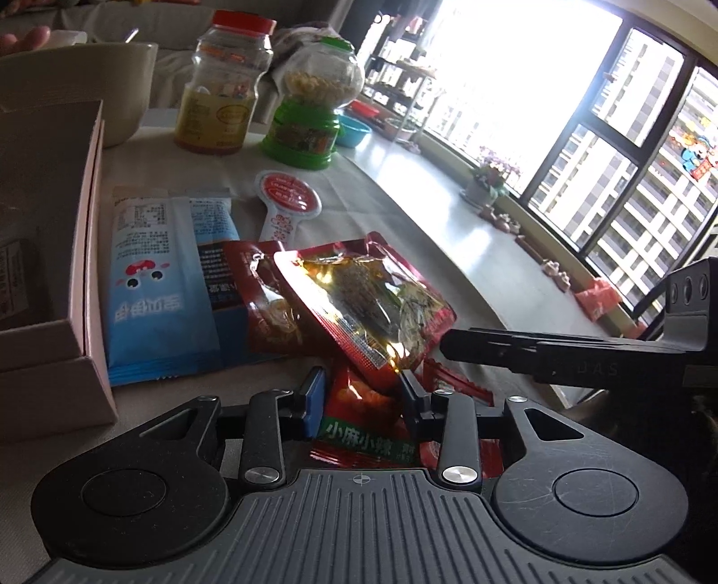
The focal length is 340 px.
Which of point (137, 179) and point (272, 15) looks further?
point (272, 15)

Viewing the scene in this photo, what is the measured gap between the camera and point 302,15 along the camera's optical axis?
1.473m

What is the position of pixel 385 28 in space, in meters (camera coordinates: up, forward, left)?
(2.532, 2.417, -0.246)

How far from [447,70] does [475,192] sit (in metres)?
1.296

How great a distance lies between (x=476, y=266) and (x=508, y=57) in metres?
1.995

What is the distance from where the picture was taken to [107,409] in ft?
0.316

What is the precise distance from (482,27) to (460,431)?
330.6 centimetres

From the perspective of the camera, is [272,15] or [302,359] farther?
[272,15]

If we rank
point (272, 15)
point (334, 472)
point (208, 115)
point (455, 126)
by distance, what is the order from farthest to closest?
point (455, 126), point (272, 15), point (208, 115), point (334, 472)

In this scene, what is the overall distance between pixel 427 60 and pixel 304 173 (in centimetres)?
316.5

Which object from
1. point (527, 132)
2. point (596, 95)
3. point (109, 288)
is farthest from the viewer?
point (527, 132)

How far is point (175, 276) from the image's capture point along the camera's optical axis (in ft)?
0.514

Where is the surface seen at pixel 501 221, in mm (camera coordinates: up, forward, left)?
(566, 2327, -1069)

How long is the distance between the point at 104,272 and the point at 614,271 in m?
2.946

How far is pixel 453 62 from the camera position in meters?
2.439

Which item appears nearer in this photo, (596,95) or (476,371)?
(476,371)

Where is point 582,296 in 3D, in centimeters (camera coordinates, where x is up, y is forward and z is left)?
(0.1, 199.7, -158.0)

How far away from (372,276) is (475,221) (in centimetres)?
222.2

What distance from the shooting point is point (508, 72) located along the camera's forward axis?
7.039ft

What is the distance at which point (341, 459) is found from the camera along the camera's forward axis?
12.8 cm

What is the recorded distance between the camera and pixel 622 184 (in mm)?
1857

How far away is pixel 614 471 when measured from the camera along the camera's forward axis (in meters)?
0.050

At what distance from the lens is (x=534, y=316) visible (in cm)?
158.9
